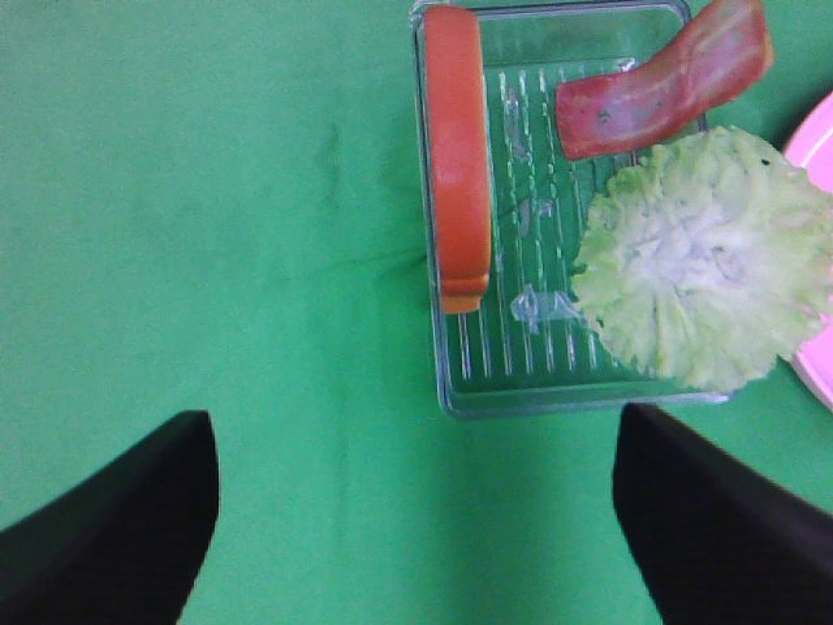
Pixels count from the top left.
(1) how much do we shift the wrist sideways to center the fingers on the green cloth at column 212, row 233
Answer in inches.
Solution: left 4.0
(2) How far should I advance the hand so its fingertips are level with the green cloth at column 212, row 233 (inches)?
Solution: 8.9
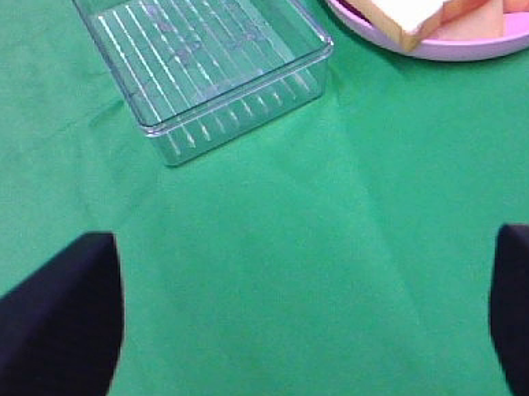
(3) How far should I advance the hand so its fingertips are level with the green cloth at column 308, row 264 (inches)?
Solution: 8.9
